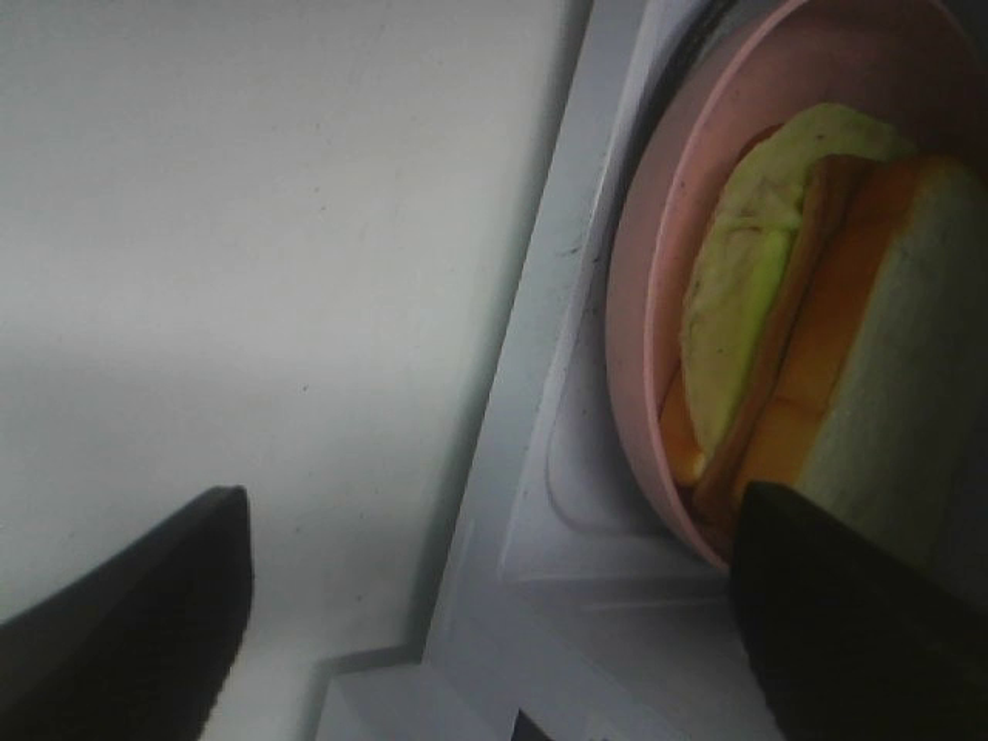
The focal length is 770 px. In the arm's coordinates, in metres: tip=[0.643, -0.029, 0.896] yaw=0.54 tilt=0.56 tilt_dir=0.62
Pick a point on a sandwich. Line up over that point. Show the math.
Sandwich: at (805, 341)
Going straight down, the gripper lands at: (233, 312)
Error right in the image ≈ 0.161 m
Error up in the image ≈ -0.011 m
Image right, in the arm's axes = (cos(yaw), sin(yaw)) = (cos(0.54), sin(0.54)) = (0.858, 0.514)
Image up, in the arm's axes = (-sin(yaw), cos(yaw)) = (-0.514, 0.858)
Move = error right × image right + error up × image up = 0.161 × (0.858, 0.514) + (-0.011) × (-0.514, 0.858) = (0.144, 0.073) m
Goal = tip + move = (0.643, -0.029) + (0.144, 0.073) = (0.787, 0.044) m
Distance to move = √(0.144² + 0.073²) = 0.161 m
Lined up before moving (within 0.02 m)? 0.161 ≥ 0.02, so no
